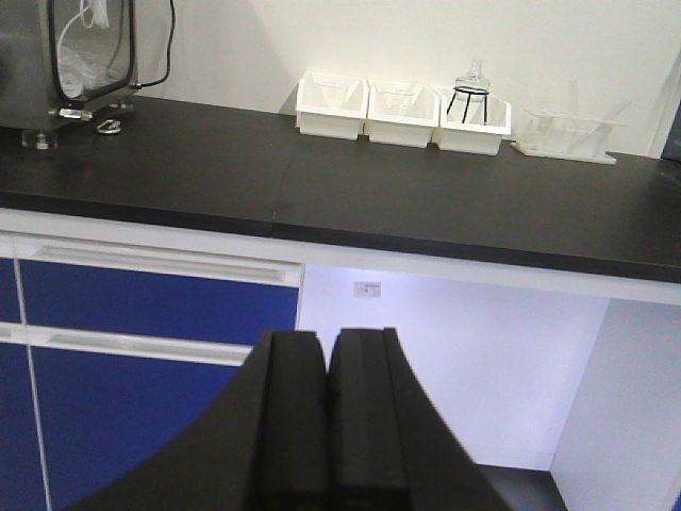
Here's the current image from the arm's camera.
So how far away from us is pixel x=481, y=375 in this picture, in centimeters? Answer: 122.9 cm.
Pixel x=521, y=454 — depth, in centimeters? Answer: 132.5 cm.
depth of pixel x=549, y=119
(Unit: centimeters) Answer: 122.4 cm.
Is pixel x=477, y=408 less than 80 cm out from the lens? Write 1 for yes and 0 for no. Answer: 0
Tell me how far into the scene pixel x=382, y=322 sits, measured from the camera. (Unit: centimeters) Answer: 118.2 cm.
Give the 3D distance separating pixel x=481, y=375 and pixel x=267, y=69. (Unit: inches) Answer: 35.4 in.
